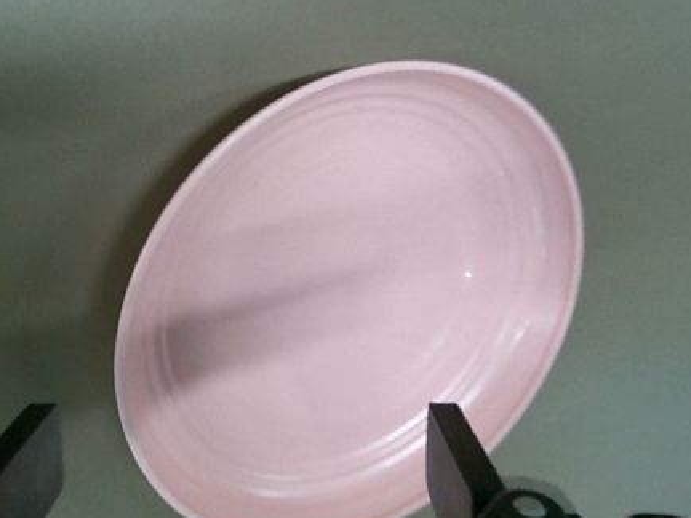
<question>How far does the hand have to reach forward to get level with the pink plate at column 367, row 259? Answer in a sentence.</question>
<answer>Ignoring sideways offset, the pink plate at column 367, row 259 is ahead of the fingertips along the tool axis by 8.6 centimeters.</answer>
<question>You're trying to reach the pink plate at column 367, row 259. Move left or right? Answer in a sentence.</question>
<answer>In this image, the pink plate at column 367, row 259 sits on the gripper's right.</answer>
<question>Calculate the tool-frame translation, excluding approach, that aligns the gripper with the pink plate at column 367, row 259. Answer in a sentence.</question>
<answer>In the gripper frame, pointing the fingers straight at the pink plate at column 367, row 259 calls for a shift of 4.3 centimeters to the right and 2.4 centimeters up.</answer>
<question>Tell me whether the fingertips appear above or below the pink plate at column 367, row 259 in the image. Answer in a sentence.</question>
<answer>The fingertips appear below the pink plate at column 367, row 259 in the image.</answer>
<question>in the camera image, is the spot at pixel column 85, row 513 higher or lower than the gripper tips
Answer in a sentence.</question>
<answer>The spot at pixel column 85, row 513 is lower in the camera image.</answer>
